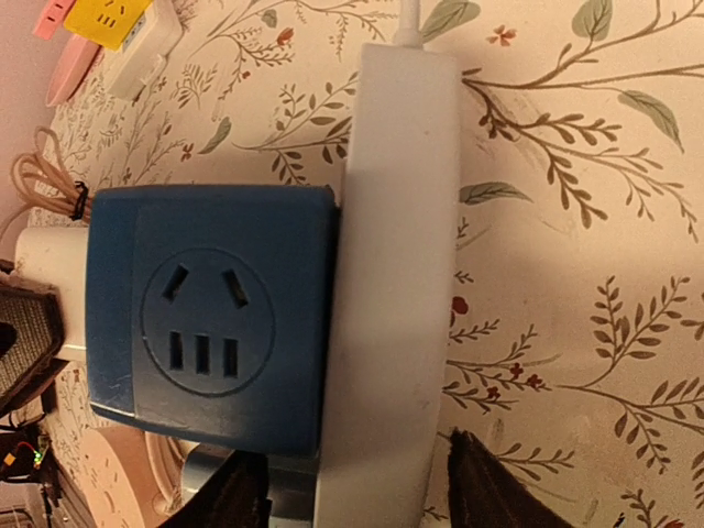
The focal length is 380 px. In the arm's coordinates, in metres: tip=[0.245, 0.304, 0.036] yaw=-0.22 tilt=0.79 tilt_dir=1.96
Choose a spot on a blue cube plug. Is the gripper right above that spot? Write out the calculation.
Blue cube plug: pixel (209, 281)
Where the gripper would land: (359, 454)
Gap right in the image ≈ -0.011 m
Gap up in the image ≈ 0.044 m
Image right, in the arm's axes = (cos(yaw), sin(yaw)) = (cos(-0.22), sin(-0.22)) = (0.976, -0.218)
Image up, in the arm's axes = (-sin(yaw), cos(yaw)) = (0.218, 0.976)
Move = gap right × image right + gap up × image up = -0.011 × (0.976, -0.218) + 0.044 × (0.218, 0.976) = (-0.001, 0.045) m
Target = tip + move = (0.245, 0.304) + (-0.001, 0.045) = (0.244, 0.349) m
Distance to move = √((-0.001)² + 0.045²) = 0.045 m
Lined up (within 0.02 m)? 0.045 ≥ 0.02, so no
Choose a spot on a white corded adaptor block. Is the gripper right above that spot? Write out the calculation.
White corded adaptor block: pixel (387, 352)
Where the gripper would land: (359, 454)
Gap right in the image ≈ 0.017 m
Gap up in the image ≈ 0.029 m
Image right, in the arm's axes = (cos(yaw), sin(yaw)) = (cos(-0.22), sin(-0.22)) = (0.976, -0.218)
Image up, in the arm's axes = (-sin(yaw), cos(yaw)) = (0.218, 0.976)
Move = gap right × image right + gap up × image up = 0.017 × (0.976, -0.218) + 0.029 × (0.218, 0.976) = (0.023, 0.025) m
Target = tip + move = (0.245, 0.304) + (0.023, 0.025) = (0.268, 0.329) m
Distance to move = √(0.023² + 0.025²) = 0.034 m
Lined up (within 0.02 m)? 0.034 ≥ 0.02, so no
